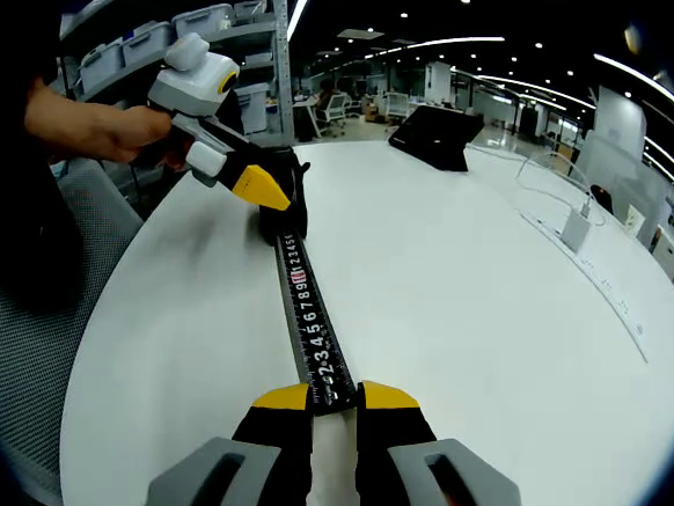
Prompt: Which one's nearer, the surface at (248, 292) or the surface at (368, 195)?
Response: The surface at (248, 292).

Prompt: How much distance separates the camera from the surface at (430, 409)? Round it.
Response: 11cm.

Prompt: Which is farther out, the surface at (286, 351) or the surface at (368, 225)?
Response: The surface at (368, 225).

